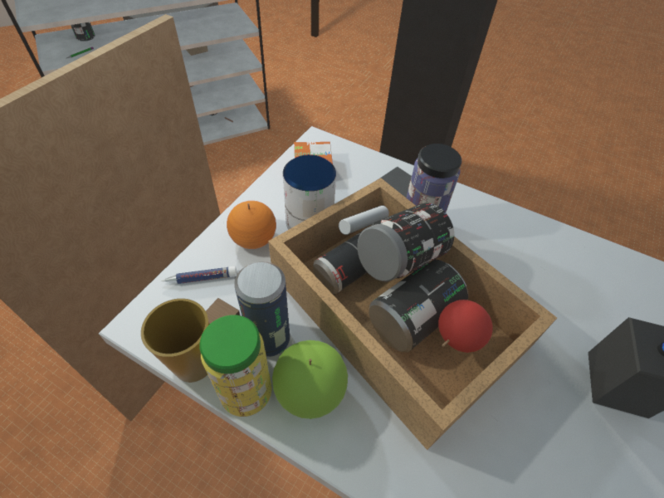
Judging by eye, the can at (x=416, y=305) is 50.4 cm from the camera.
The cup at (x=176, y=336) lies at roughly 51.2 cm from the camera.
The photo places the jar at (x=435, y=176) at a depth of 56.1 cm.
